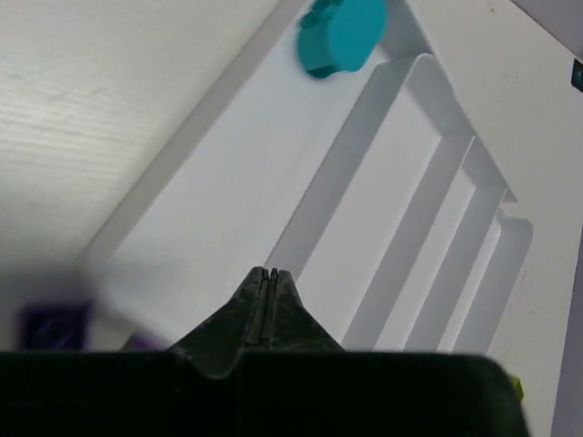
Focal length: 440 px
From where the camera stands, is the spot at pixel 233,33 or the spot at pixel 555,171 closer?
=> The spot at pixel 233,33.
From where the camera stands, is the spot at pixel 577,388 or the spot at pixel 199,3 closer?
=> The spot at pixel 199,3.
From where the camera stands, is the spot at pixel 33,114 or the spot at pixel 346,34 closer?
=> The spot at pixel 33,114.
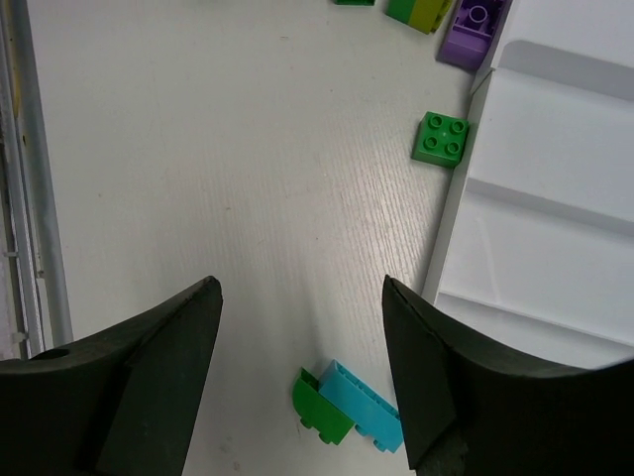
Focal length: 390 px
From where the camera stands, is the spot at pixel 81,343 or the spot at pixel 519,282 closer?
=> The spot at pixel 81,343.
